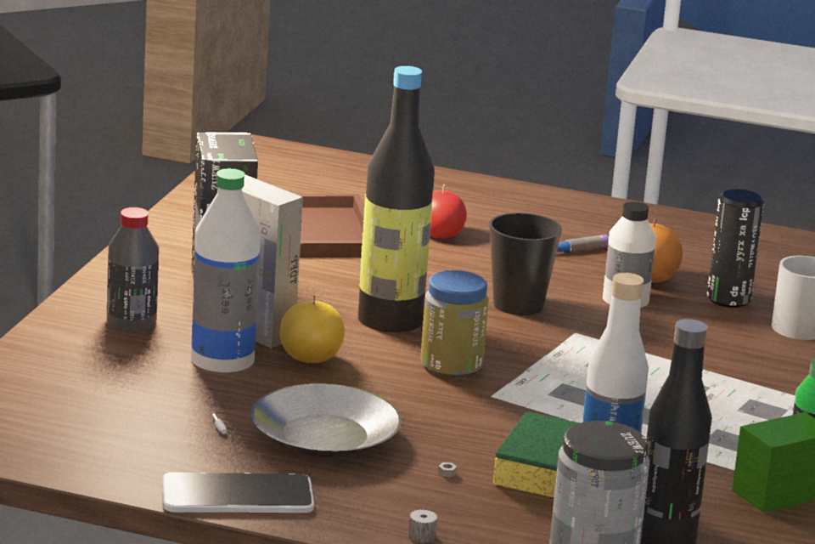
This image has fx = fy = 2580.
[request] what is distance of the gear located at column 423, row 526 to the camera
I need it in m.
[reply] 2.48
[request] Is point column 479, row 223 more in the foreground than the nut located at column 447, row 469? Return a boolean.
[reply] false
[request] In this photo, does the plate located at column 326, row 418 lie less than 6 metres from the point the shot was taken from? Return a boolean.
[reply] true
